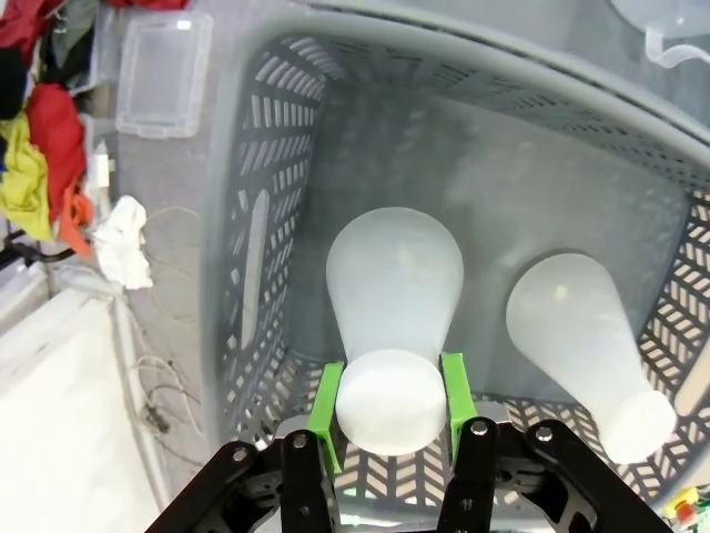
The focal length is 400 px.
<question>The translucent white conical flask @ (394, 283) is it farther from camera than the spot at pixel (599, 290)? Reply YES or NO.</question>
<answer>NO</answer>
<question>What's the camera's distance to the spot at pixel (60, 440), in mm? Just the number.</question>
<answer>1007</answer>
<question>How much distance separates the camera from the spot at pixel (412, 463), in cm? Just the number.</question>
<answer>22.6</answer>
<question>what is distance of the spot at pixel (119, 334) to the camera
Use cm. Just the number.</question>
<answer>136.0</answer>
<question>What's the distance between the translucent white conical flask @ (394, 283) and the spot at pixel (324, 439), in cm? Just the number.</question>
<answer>8.5</answer>
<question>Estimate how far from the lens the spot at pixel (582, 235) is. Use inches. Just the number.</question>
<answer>9.7</answer>
